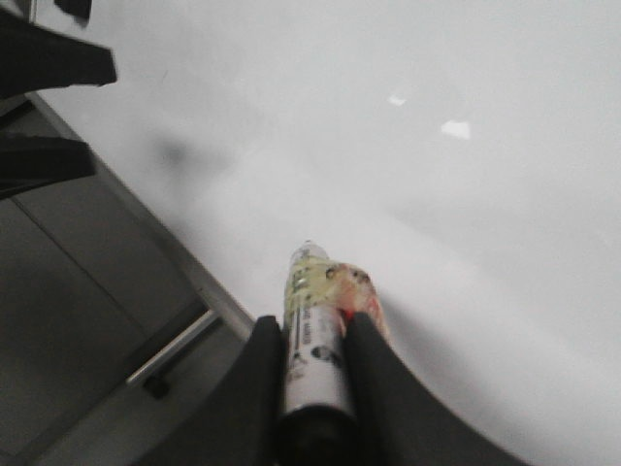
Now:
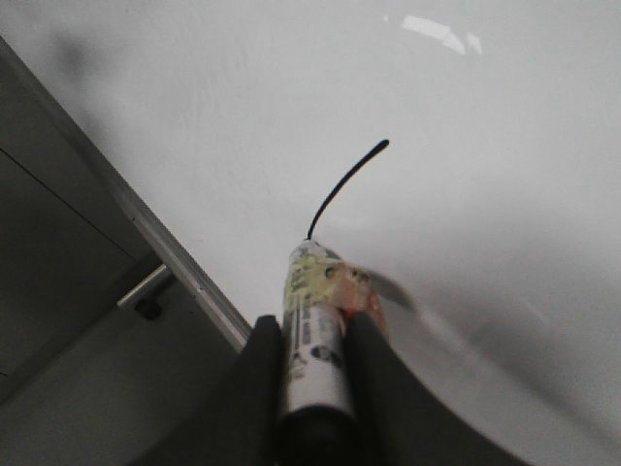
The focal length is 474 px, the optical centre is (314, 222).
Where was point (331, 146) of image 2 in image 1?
[375, 232]
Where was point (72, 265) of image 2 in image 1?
[86, 341]
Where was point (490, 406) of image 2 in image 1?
[502, 419]
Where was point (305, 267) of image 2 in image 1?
moved
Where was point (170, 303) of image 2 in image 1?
[177, 380]
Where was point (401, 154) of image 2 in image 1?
[428, 238]
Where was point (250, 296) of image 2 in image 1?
hidden
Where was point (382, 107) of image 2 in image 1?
[414, 206]
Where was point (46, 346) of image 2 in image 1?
[52, 425]
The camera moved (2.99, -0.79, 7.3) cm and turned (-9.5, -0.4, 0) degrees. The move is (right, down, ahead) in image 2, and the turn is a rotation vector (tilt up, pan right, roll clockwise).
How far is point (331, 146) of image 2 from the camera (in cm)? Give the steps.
Match in image 1: (375, 232)
Lens distortion: small
With the camera's turn undone = (375, 232) rotated by (9.5, 0.4, 0) degrees = (379, 153)
Disparity in x = 379 - 331 = 48 px
Pixels from centre = 379 - 314 = 65 px
Depth = (focal length · move right - pixels from centre · move ahead) / disparity = (474 · 2.99 - 65 · 7.3) / 48 = (1417.26 - 474.5) / 48 = 942.76 / 48 = 19.6 cm
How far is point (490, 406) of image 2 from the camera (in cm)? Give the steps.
Match in image 1: (502, 419)
Lens distortion: small
With the camera's turn undone = (502, 419) rotated by (9.5, 0.4, 0) degrees = (496, 332)
Disparity in y = 332 - 406 = -74 px
Pixels from centre = 332 - 222 = 110 px
Depth = (focal length · move down - pixels from centre · move ahead) / disparity = (474 · (-0.79) - 110 · 7.3) / (-74) = (-374.46 - 803) / (-74) = -1177.46 / (-74) = 15.9 cm
